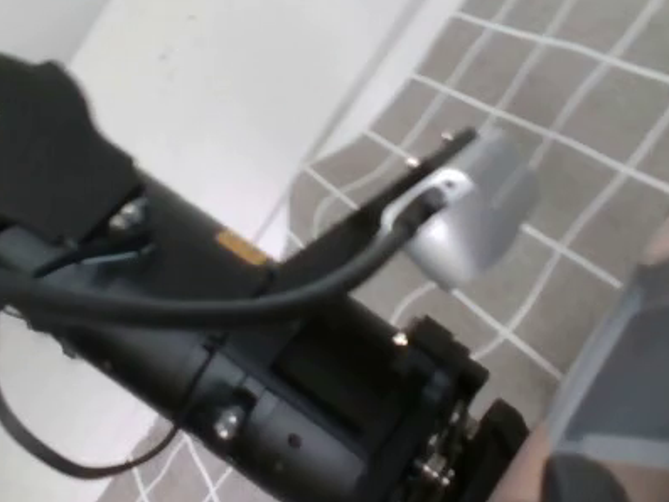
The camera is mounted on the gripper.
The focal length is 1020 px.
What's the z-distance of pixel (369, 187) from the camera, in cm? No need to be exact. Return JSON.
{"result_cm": 52}

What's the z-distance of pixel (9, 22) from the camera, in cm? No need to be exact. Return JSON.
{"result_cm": 105}

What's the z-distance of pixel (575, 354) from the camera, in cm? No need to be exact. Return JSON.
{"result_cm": 37}

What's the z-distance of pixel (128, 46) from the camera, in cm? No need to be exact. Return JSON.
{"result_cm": 97}

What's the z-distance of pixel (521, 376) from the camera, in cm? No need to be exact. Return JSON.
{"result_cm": 38}

